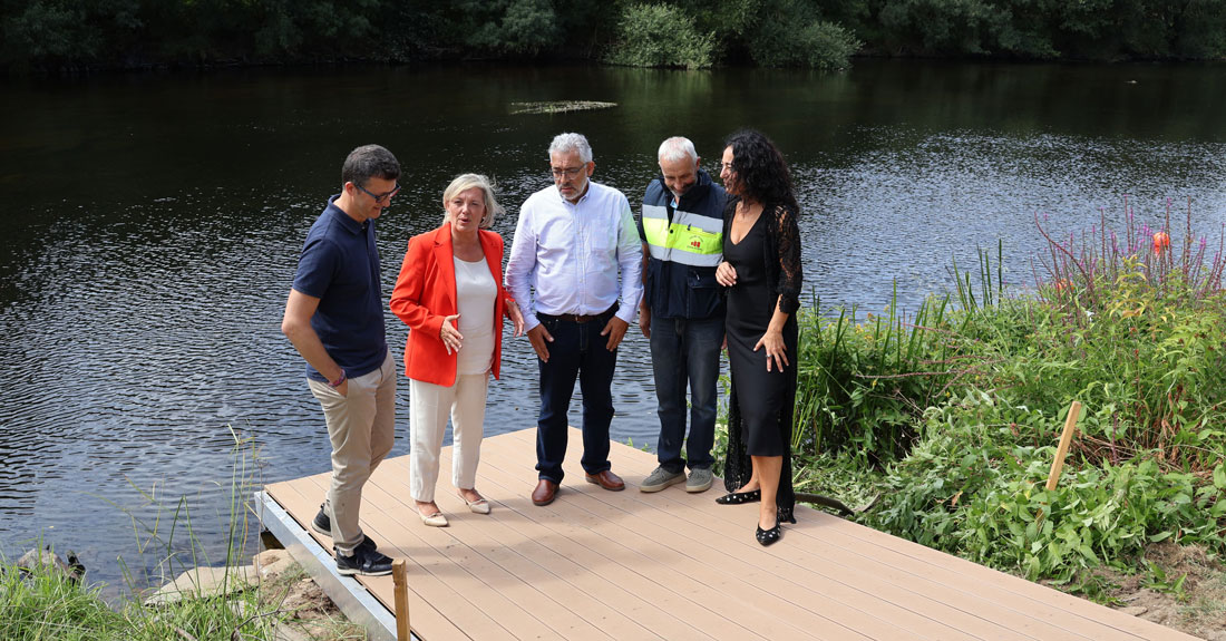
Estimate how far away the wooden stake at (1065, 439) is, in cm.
396.1
